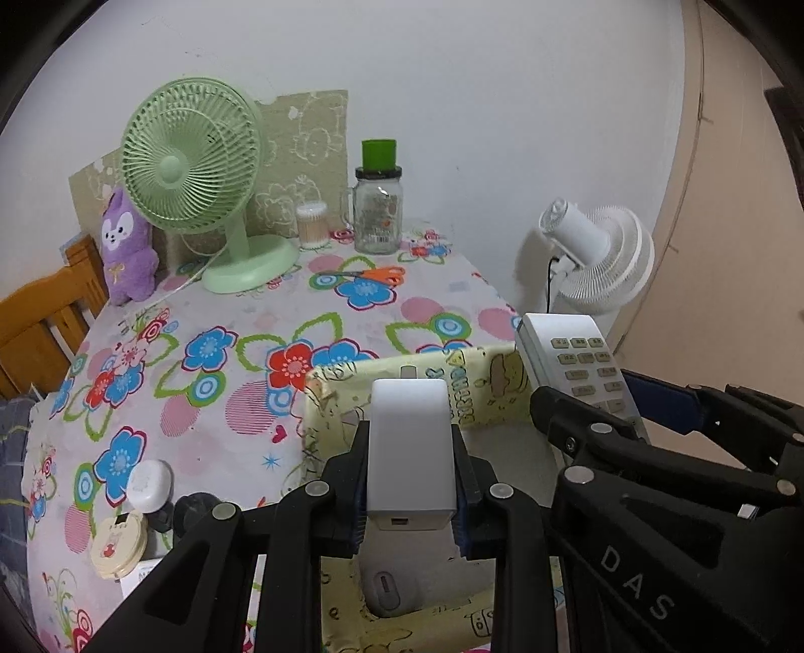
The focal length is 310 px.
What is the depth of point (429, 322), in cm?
36.6
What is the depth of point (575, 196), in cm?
66.3
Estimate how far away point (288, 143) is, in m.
0.425
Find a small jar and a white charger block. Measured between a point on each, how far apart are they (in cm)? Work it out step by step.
Small jar: pixel (311, 216), depth ≈ 46.4 cm
White charger block: pixel (411, 465), depth ≈ 8.3 cm
Offset across the image ≈ 30.1 cm
Depth offset = 46.4 - 8.3 = 38.1 cm
Total distance = √(offset across the image² + depth offset²) = √(30.1² + 38.1²) = 48.6 cm
